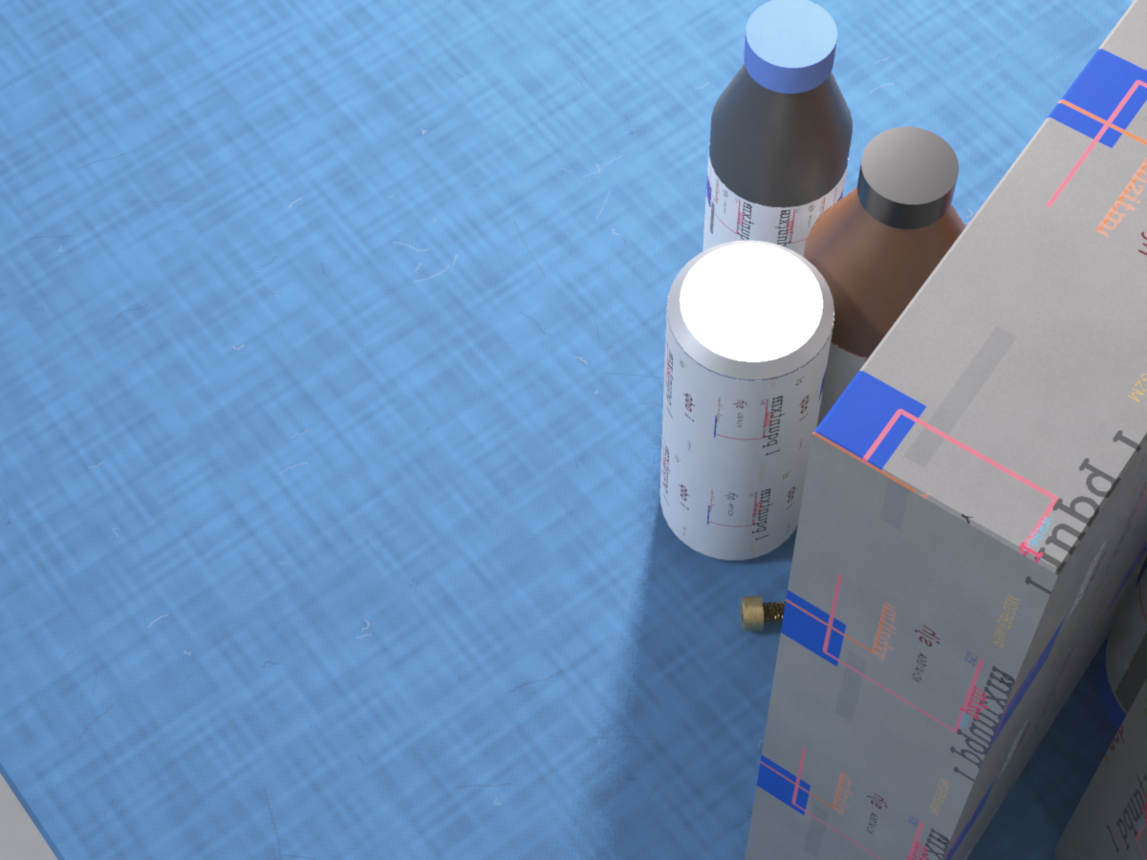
closer to camera (the can located at (742, 396) vs the spot at pixel (1103, 260)):
The spot at pixel (1103, 260)
the spot at pixel (454, 242) depth value:
843 mm
viewer distance to the bottle located at (778, 132):
708 mm
